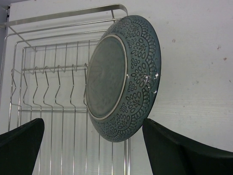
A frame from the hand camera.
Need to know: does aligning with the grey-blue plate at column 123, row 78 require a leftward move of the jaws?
No.
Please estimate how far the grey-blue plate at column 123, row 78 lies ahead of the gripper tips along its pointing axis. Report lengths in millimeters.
87 millimeters.
